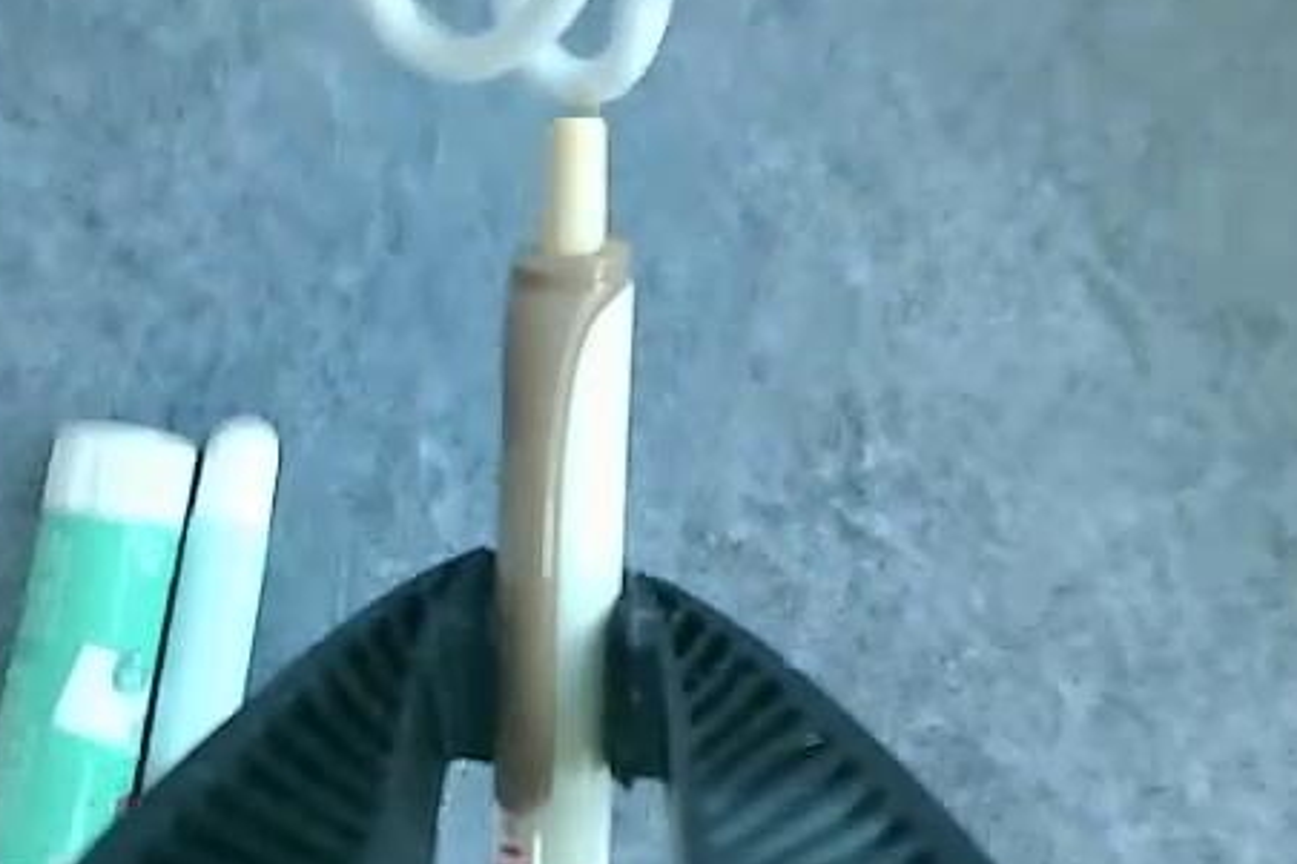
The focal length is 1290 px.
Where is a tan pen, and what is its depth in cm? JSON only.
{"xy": [549, 437], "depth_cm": 12.0}
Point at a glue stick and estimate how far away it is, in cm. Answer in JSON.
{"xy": [70, 664], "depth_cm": 17.5}
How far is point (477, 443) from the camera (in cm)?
21.0
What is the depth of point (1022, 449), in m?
0.229
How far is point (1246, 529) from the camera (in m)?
0.235
